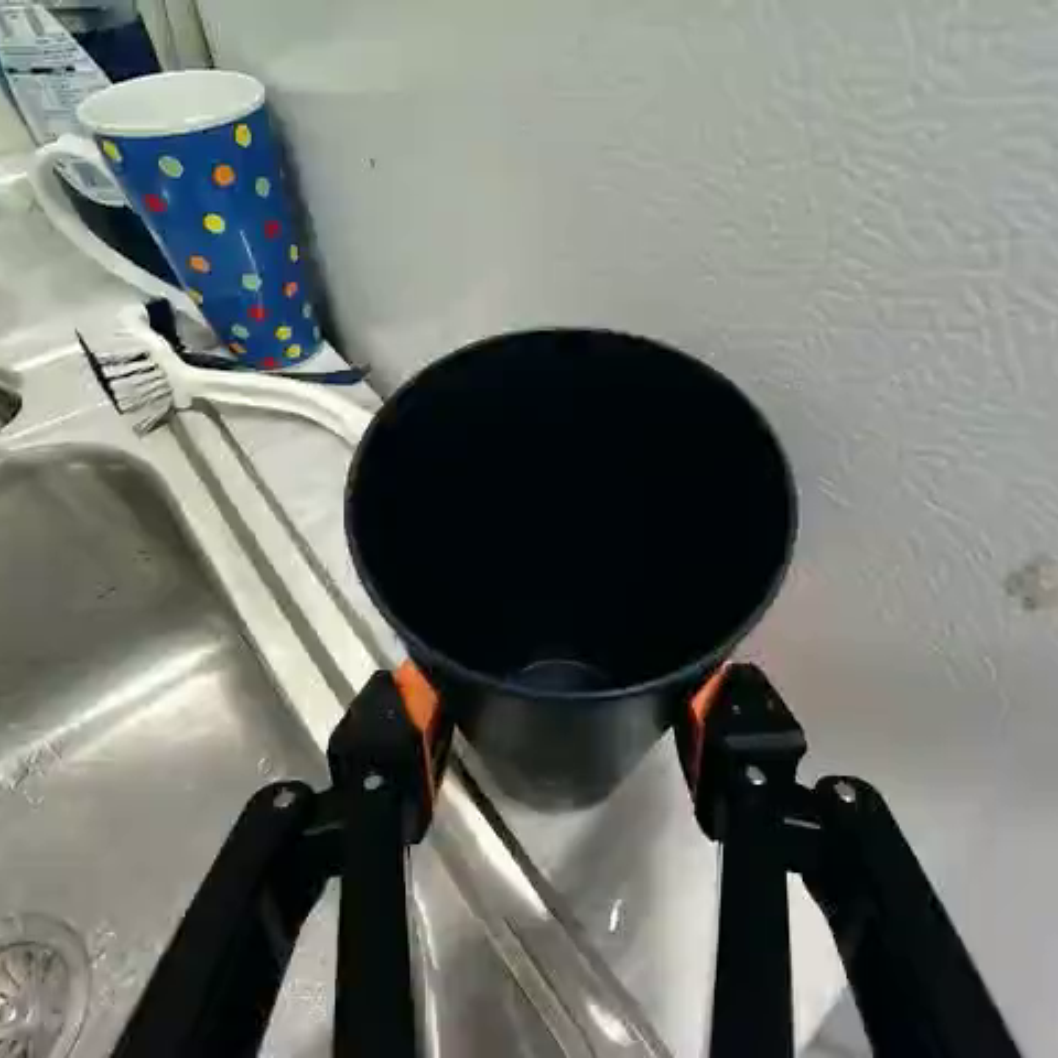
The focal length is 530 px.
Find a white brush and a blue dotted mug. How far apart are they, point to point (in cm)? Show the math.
White brush: pixel (137, 369), depth ~ 29.1 cm
Blue dotted mug: pixel (181, 137), depth ~ 23.9 cm
Difference in the image plane ~ 10.9 cm
Depth difference = 29.1 - 23.9 = 5.2 cm
Straight-line distance = sqrt(difference in the image plane**2 + depth difference**2) = sqrt(10.9**2 + 5.2**2) = 12.1 cm
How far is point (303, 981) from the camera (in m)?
0.338
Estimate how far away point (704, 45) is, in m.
0.102
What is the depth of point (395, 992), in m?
0.083
